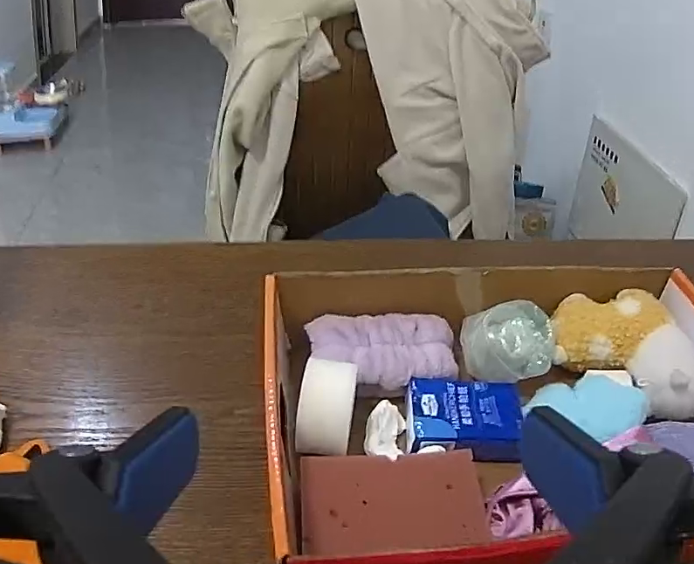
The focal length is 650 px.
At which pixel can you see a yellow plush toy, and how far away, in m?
(610, 330), 0.455 m

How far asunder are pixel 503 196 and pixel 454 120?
16.6 cm

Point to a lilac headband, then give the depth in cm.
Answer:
(379, 342), 44.6 cm

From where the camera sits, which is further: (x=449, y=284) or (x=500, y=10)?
(x=500, y=10)

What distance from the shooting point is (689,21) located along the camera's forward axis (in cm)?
108.3

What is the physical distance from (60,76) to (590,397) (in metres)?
3.540

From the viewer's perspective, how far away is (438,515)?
0.329m

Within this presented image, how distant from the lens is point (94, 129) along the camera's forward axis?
2.682 metres

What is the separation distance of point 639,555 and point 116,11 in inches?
190.07

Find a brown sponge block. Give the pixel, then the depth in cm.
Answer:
[390,500], 33.8 cm

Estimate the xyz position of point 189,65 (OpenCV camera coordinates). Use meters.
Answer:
(-0.890, -1.209, 3.461)

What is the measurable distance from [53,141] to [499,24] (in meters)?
2.174

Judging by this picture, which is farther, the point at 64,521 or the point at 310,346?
the point at 310,346

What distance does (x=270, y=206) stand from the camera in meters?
1.080

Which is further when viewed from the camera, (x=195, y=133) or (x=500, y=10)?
(x=195, y=133)

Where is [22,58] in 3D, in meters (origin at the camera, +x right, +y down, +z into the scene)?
(-1.621, -1.094, 2.816)

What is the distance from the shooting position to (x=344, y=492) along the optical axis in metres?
0.343

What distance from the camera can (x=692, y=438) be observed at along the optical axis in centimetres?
36.9

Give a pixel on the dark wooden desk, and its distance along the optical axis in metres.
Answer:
[121,304], 0.519 metres

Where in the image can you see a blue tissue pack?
[466, 417]

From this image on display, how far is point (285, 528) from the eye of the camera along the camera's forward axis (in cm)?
27.7

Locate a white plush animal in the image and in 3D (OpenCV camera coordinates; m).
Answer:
[679,377], at (0.229, 0.068, 0.406)

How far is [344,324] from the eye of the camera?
453 millimetres
